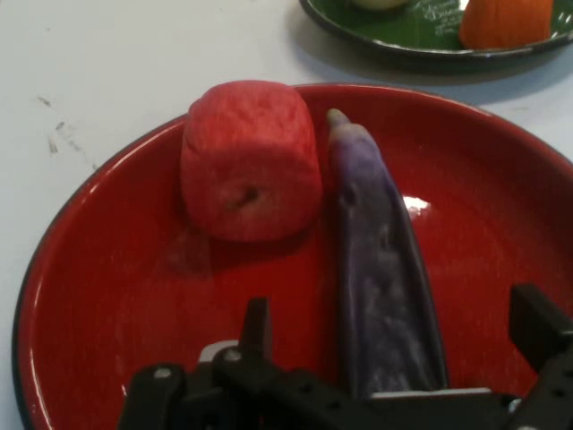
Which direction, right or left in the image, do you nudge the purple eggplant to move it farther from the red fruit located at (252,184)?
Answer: right
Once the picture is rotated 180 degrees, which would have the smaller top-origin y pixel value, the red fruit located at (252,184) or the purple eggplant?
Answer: the purple eggplant
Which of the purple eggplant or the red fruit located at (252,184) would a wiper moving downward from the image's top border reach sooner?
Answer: the red fruit
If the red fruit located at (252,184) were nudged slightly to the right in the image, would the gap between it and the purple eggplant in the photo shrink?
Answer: yes
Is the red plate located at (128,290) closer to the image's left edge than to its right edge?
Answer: yes
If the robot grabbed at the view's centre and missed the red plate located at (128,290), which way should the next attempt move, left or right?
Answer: left
